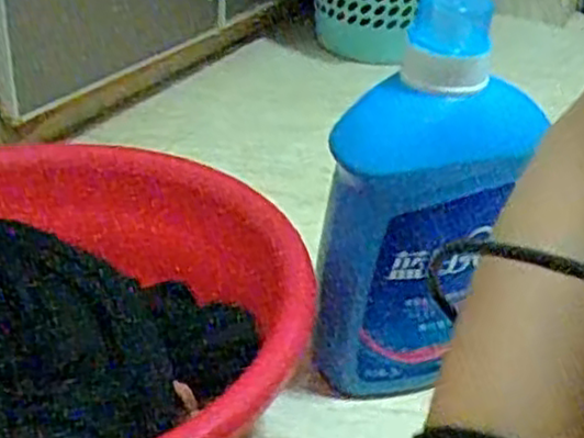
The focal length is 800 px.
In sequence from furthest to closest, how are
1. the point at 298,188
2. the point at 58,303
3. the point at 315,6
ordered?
the point at 315,6 → the point at 298,188 → the point at 58,303

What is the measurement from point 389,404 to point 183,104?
539 mm

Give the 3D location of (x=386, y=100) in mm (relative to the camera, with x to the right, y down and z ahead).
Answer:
(65, -81, 539)

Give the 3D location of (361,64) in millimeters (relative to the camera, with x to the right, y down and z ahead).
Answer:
(98, -217, 1113)

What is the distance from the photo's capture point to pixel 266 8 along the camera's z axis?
1111 mm

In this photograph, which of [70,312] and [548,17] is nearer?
[70,312]

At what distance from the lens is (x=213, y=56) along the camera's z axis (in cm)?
112.5

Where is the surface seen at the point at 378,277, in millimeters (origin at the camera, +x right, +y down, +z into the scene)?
(60, 40, 552)

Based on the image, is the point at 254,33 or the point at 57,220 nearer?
the point at 57,220

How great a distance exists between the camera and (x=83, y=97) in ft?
2.86

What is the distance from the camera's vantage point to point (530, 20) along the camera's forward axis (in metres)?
1.30

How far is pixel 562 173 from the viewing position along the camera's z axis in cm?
32.7

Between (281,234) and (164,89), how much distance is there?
0.49 m

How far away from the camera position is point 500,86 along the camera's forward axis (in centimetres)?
53.0

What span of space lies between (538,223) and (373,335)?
266mm

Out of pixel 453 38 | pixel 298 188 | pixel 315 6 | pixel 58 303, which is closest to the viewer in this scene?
pixel 453 38

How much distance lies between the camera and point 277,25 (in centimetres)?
117.1

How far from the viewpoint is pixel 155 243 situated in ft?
1.91

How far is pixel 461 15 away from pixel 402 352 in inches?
9.77

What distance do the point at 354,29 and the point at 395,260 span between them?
0.63 meters

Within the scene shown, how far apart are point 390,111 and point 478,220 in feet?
0.33

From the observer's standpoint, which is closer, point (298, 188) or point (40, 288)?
point (40, 288)

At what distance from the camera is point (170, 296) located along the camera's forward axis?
58.8 cm
